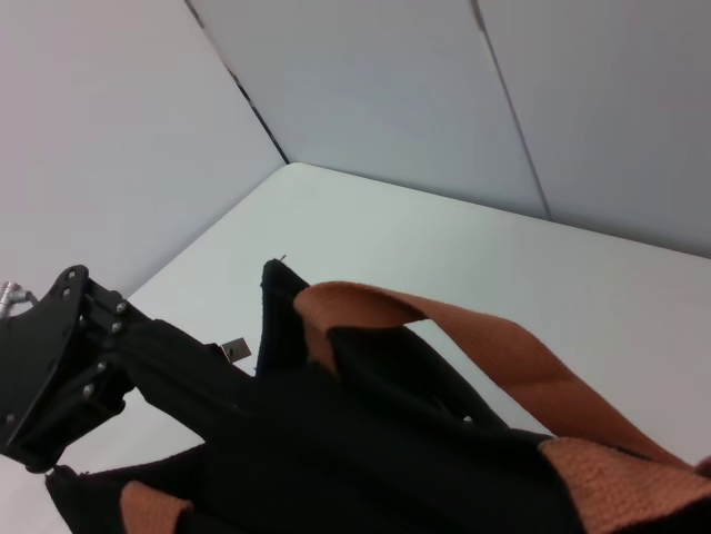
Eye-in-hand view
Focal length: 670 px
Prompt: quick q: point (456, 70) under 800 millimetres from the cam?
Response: Yes

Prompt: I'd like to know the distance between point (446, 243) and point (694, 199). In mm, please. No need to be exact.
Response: About 201 millimetres.

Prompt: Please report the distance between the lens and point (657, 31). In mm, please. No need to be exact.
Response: Estimated at 358 millimetres.

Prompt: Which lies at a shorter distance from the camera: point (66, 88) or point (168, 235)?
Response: Should be point (66, 88).

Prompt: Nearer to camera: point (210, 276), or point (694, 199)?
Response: Point (694, 199), by the look of it.

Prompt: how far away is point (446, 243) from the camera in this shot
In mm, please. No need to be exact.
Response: Depth: 573 millimetres.

